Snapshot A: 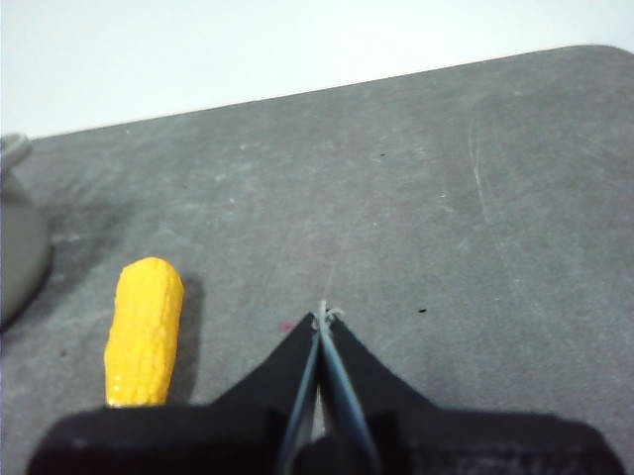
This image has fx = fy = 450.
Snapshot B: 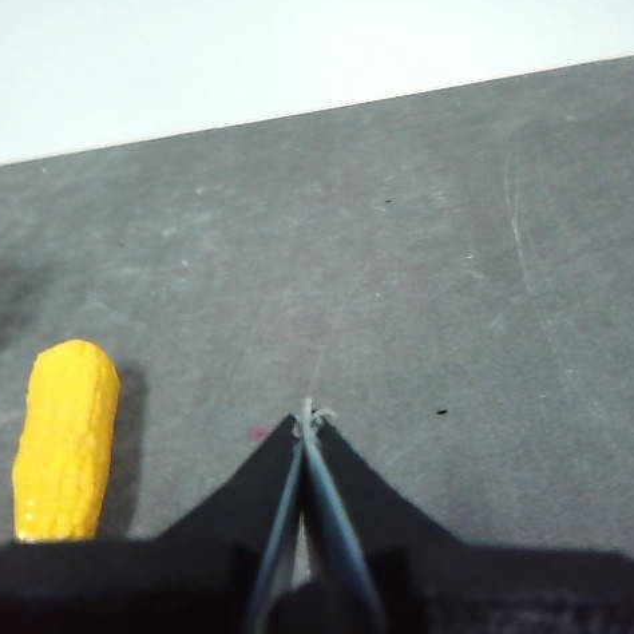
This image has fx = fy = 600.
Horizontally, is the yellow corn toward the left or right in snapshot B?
Left
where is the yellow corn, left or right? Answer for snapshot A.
Left
